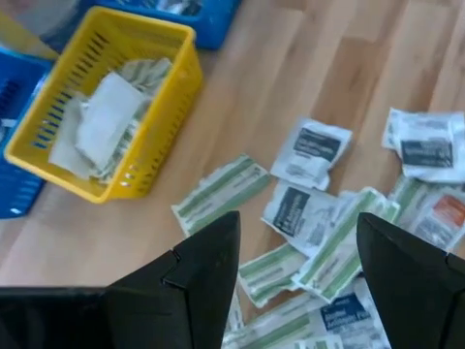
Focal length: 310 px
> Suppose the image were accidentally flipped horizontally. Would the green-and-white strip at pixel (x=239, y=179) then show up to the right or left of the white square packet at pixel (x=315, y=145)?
right
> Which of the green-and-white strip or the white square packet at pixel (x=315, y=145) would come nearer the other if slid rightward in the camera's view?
the green-and-white strip
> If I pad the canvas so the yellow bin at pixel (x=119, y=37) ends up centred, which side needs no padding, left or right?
right
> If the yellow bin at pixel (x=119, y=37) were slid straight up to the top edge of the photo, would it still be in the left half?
yes
